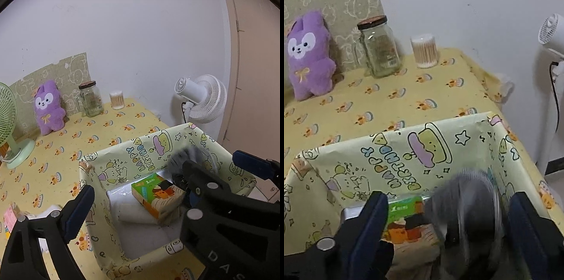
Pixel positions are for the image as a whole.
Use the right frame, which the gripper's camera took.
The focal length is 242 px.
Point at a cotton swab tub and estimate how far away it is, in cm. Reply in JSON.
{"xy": [424, 50], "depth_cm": 53.2}
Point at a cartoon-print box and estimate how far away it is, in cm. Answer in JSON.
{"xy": [391, 152], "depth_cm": 21.2}
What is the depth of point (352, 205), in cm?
24.3
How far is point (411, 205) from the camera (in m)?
0.214
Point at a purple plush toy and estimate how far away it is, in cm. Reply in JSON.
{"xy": [308, 54], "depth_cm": 49.2}
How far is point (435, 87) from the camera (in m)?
0.468
